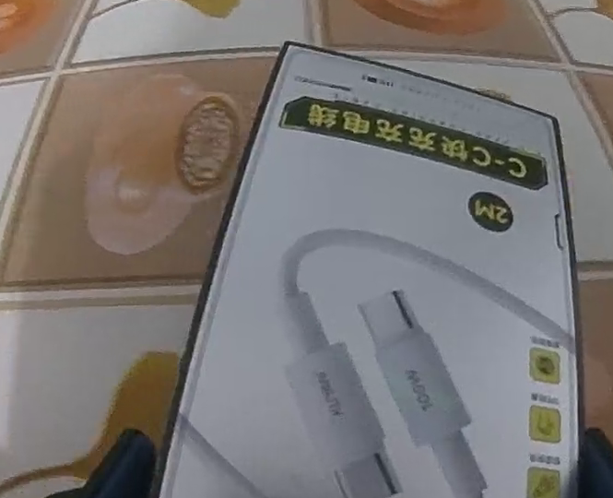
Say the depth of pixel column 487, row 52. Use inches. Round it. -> About 8 in
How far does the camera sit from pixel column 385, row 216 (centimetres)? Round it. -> About 12 cm
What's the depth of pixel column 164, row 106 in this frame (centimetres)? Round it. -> About 18 cm
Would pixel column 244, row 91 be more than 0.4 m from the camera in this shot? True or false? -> False
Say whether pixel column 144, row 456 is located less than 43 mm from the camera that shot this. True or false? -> False
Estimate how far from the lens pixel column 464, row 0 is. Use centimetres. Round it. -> About 23 cm
